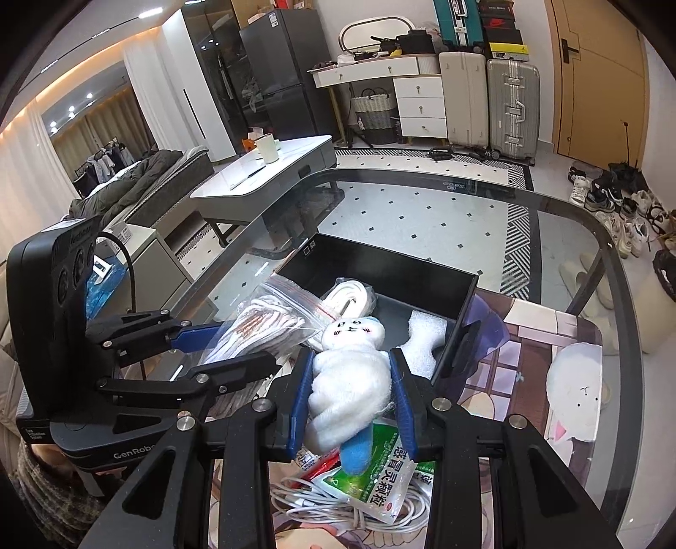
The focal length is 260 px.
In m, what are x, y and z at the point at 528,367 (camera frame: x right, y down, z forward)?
(0.176, 0.074, 0.205)

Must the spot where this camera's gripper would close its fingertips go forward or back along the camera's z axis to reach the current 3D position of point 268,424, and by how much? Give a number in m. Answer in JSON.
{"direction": "back", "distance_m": 0.057}

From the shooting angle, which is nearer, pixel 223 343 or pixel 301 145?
pixel 223 343

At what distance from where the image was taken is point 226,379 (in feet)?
0.416

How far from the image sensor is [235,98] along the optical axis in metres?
1.936

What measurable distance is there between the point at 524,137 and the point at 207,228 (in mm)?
2221

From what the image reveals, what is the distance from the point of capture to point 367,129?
1812 mm

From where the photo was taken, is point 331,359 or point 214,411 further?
point 214,411

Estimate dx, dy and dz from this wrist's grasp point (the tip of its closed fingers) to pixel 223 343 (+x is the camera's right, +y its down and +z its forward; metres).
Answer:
(-0.089, -0.002, 0.033)

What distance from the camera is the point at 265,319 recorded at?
161 mm

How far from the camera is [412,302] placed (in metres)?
0.274

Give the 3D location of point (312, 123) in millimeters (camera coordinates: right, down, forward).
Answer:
(-318, -1427, 1834)

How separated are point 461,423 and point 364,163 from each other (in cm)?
182.4

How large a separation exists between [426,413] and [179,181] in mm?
1956

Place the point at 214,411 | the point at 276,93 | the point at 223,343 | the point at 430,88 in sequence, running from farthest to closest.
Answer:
1. the point at 276,93
2. the point at 430,88
3. the point at 223,343
4. the point at 214,411

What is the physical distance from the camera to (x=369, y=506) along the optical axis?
138mm

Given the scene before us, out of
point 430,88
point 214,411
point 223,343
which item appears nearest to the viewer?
point 214,411

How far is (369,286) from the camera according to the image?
0.930 ft

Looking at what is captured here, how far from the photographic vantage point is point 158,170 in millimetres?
1260

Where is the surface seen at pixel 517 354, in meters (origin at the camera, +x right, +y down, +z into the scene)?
(0.168, 0.062, 0.217)

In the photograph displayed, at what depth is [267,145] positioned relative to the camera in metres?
0.971

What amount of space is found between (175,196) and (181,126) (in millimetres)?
2098

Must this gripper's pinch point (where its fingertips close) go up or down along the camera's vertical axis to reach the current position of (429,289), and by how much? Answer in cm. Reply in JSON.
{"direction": "up", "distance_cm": 3.9}

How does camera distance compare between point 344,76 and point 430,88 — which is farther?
point 344,76

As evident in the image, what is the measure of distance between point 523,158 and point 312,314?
6.111 feet

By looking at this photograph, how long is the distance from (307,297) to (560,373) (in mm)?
253

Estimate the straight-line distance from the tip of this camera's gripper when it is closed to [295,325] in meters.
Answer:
0.044
